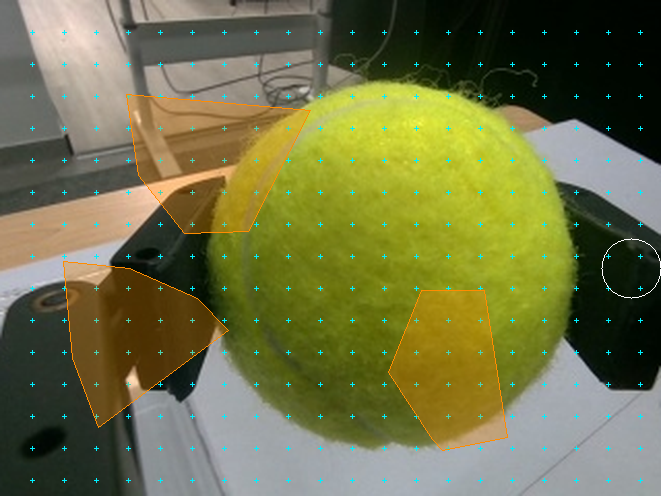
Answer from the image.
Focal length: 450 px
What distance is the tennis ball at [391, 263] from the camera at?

71 millimetres

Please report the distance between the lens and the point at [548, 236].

78 millimetres

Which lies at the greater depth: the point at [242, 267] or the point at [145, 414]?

the point at [145, 414]

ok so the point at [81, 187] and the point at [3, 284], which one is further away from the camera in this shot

the point at [81, 187]

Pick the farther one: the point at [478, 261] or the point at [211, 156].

the point at [211, 156]

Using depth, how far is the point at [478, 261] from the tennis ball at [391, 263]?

14 millimetres

